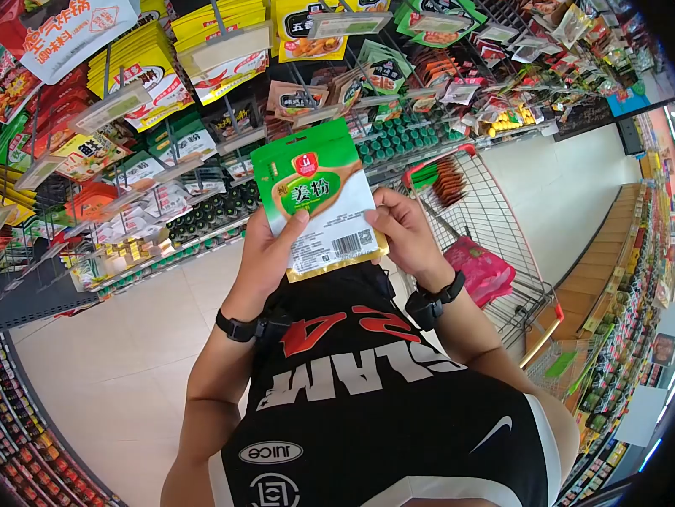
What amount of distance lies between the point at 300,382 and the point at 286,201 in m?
0.222

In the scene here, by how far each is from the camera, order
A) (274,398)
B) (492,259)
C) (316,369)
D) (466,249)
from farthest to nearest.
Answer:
(466,249) → (492,259) → (316,369) → (274,398)

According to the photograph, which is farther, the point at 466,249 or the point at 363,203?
the point at 466,249

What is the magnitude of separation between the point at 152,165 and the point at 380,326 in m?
0.584

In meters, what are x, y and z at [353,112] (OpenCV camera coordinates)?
(0.056, -0.442, 0.730)

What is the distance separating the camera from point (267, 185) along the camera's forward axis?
31.1 cm

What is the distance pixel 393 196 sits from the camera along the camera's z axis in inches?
12.34

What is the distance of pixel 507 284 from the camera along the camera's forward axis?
2.986 ft

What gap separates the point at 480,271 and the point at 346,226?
79.6 cm

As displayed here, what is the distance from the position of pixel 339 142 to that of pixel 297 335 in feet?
0.865

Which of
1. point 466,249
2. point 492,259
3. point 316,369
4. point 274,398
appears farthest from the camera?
point 466,249

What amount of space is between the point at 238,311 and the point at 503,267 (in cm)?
95.6

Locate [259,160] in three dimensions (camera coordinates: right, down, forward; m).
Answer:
(-0.100, -0.121, 0.310)

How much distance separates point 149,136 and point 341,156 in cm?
40.6

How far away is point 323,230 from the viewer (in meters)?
0.311

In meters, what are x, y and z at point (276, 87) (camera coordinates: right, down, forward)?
(-0.122, -0.346, 0.450)

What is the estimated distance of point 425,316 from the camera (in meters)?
0.331

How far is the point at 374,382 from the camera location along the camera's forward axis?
247mm

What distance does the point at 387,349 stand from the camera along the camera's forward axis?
310 millimetres

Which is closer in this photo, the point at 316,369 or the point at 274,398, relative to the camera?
the point at 274,398

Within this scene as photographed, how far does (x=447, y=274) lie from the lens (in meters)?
0.335

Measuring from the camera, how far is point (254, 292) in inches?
12.14
